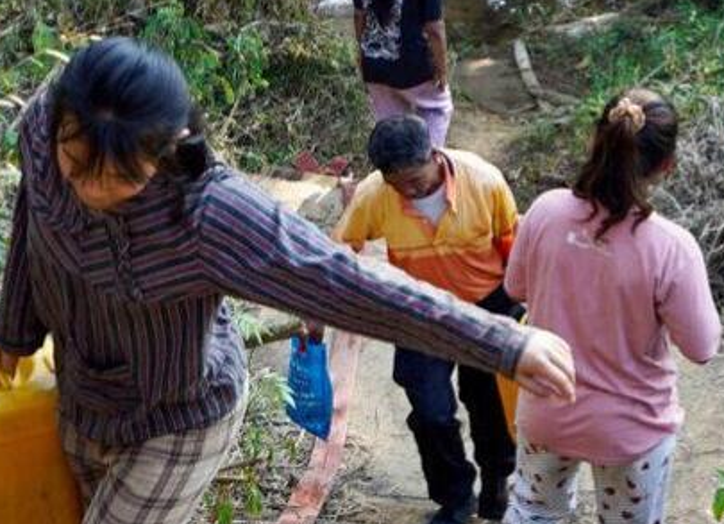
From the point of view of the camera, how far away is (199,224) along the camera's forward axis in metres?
2.51

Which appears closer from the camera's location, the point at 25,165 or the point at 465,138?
the point at 25,165

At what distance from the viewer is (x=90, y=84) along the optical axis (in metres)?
2.39

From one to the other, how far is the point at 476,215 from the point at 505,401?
0.56m

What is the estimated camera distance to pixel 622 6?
10.3m

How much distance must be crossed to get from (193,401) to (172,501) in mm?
183

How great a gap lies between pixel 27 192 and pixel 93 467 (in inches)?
20.2

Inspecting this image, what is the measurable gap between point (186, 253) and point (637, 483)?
1.56 m

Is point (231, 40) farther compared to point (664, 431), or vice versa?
point (231, 40)

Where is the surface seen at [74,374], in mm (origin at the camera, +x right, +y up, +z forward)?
(-483, -189, 2799)

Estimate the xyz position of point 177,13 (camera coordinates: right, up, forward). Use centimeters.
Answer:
(-82, 111, 741)

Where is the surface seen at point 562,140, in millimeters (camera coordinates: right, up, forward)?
(917, 561, 7745)

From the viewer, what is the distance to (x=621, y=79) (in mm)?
8078

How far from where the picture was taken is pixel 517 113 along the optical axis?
8.66 meters

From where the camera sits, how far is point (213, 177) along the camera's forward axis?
253 cm

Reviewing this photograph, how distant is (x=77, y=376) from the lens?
279cm

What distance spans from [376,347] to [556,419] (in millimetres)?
2644

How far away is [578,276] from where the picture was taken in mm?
3575

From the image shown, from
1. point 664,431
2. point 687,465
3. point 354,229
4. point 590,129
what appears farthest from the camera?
point 590,129

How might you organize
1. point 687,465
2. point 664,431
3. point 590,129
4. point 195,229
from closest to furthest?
1. point 195,229
2. point 664,431
3. point 687,465
4. point 590,129

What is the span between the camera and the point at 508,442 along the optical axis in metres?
4.99

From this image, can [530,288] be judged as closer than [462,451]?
Yes

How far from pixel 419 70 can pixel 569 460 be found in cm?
270
